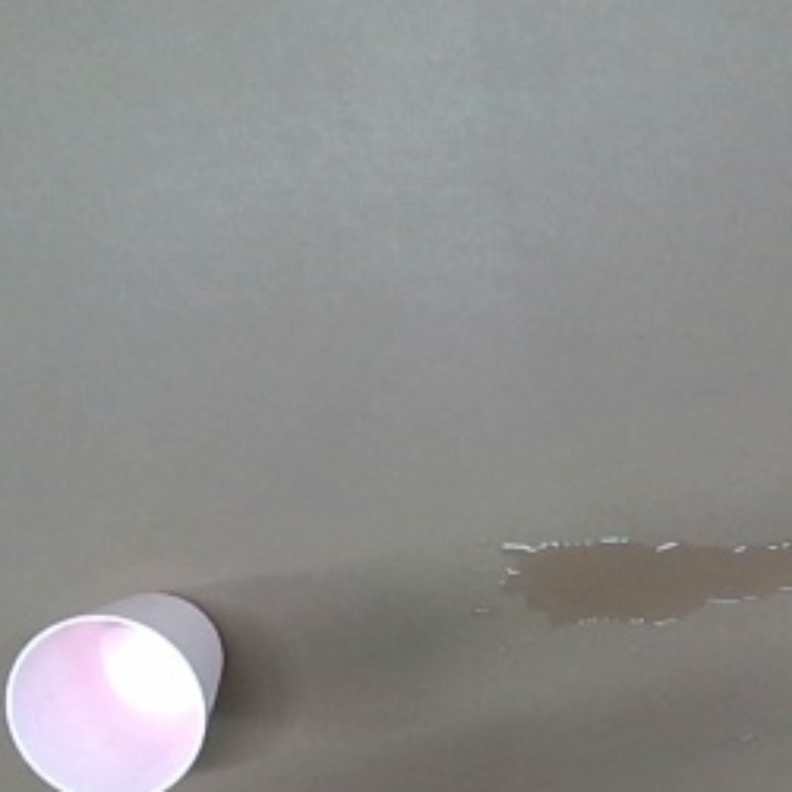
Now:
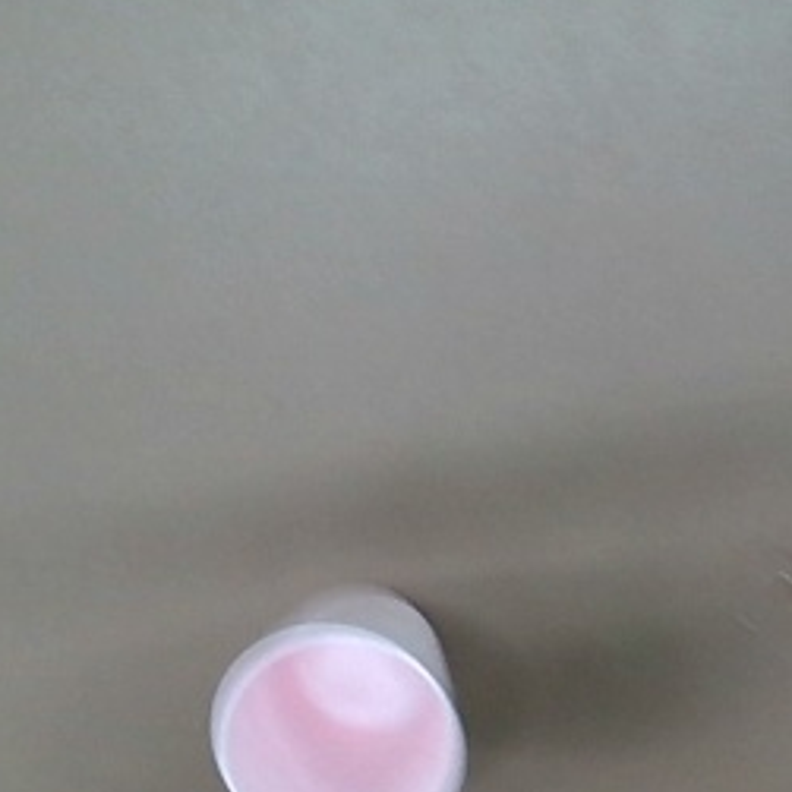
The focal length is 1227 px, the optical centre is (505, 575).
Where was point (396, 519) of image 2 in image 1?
[178, 531]
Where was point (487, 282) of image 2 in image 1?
[238, 334]
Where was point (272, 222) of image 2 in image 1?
[61, 292]
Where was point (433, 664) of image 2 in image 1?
[191, 643]
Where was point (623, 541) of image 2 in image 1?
[367, 543]
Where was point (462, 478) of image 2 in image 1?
[230, 495]
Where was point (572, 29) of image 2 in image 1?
[291, 130]
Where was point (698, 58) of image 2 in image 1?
[394, 148]
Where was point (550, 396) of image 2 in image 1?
[297, 424]
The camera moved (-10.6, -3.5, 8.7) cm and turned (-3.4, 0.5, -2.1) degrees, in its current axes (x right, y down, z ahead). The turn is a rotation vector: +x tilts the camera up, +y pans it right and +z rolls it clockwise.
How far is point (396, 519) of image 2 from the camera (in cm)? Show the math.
Same point in image 1: (178, 531)
Lens distortion: small
Without the rotation = (178, 531) rotated by (3.4, -0.5, 2.1) degrees = (168, 445)
Disparity in x = 168 − 396 = -228 px
Pixels from centre = 168 − 505 = -337 px
Depth = (focal length × move right − pixels from centre × move ahead) ÷ disparity = (1227 × (-10.6) − (-337) × 8.7) ÷ (-228) = (-13006.2 − (-2931.9)) ÷ (-228) = -10074.3 ÷ (-228) = 44.2 cm
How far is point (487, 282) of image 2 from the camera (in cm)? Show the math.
Same point in image 1: (238, 334)
Lens distortion: small
Without the rotation = (238, 334) rotated by (3.4, -0.5, 2.1) degrees = (233, 247)
Disparity in x = 233 − 487 = -254 px
Pixels from centre = 233 − 505 = -272 px
Depth = (focal length × move right − pixels from centre × move ahead) ÷ disparity = (1227 × (-10.6) − (-272) × 8.7) ÷ (-254) = (-13006.2 − (-2366.4)) ÷ (-254) = -10639.8 ÷ (-254) = 41.9 cm
